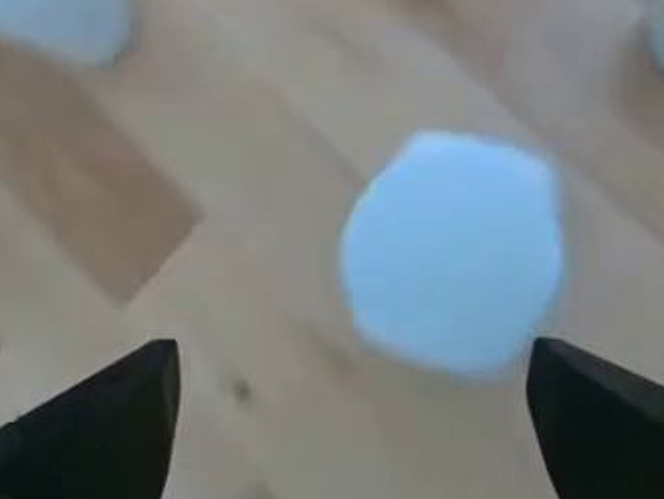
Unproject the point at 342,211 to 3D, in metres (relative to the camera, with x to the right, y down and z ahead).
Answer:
(0.003, -0.012, 0.205)

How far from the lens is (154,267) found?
0.220 meters

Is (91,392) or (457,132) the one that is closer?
(91,392)

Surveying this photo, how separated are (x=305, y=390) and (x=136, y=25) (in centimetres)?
13.5

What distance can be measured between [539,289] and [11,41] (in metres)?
0.207

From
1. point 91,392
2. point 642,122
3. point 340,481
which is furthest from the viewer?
point 340,481

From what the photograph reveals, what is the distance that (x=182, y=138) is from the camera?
0.710 feet

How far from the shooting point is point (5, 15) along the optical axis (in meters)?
0.170

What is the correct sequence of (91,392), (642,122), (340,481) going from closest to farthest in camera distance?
(91,392) < (642,122) < (340,481)

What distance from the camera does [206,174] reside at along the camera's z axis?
215mm

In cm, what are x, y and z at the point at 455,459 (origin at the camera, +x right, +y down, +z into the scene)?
(3.7, 6.4, 20.1)

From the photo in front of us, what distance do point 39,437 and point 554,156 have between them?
163 millimetres

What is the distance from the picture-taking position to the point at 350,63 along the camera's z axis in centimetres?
20.3

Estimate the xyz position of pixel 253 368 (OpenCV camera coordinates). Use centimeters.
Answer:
(-2.6, 3.9, 21.4)

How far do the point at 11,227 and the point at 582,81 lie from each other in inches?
7.75

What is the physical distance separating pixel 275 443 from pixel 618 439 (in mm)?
148

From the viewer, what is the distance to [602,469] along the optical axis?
0.086 metres

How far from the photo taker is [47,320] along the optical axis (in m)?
0.230

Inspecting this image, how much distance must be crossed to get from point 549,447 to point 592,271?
0.336 ft

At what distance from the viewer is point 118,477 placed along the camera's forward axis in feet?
0.254

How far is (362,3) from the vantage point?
20.2 cm

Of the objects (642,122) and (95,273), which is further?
(95,273)

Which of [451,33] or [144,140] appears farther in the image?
[144,140]
